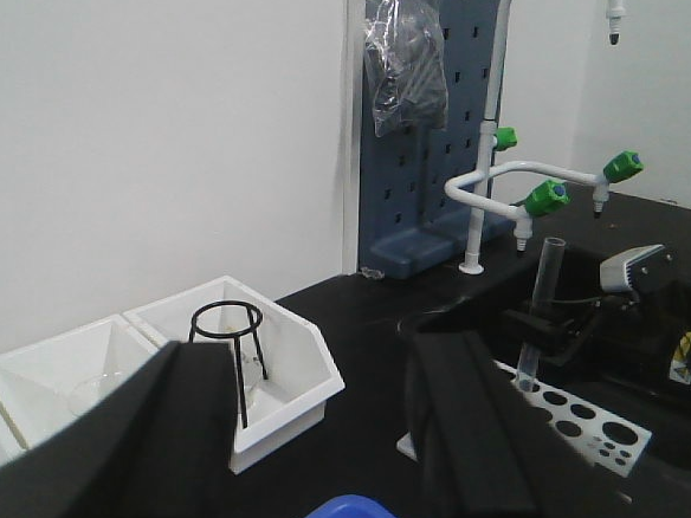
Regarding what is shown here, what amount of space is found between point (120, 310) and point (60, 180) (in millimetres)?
196

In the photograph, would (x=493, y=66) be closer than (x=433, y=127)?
Yes

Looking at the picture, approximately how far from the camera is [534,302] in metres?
0.710

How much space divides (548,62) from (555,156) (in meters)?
0.282

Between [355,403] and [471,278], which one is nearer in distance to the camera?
[355,403]

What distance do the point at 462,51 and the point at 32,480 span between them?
112.2 centimetres

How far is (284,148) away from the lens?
88.9 cm

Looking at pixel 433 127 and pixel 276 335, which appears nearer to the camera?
pixel 276 335

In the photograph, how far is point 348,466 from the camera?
0.650 meters

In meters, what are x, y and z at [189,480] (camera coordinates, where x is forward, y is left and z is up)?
(0.078, 0.020, -0.029)

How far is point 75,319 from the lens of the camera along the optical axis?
737 mm

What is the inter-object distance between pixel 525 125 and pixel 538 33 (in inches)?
8.38

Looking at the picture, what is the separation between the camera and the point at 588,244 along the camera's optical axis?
1.232 m

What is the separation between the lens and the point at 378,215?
1057 millimetres

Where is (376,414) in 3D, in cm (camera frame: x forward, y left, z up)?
(72.9, -3.9, -19.0)

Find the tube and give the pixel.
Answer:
[547, 291]

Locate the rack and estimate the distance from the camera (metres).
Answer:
(581, 415), 0.613 metres

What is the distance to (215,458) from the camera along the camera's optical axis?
0.095 meters

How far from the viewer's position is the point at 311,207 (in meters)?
0.972
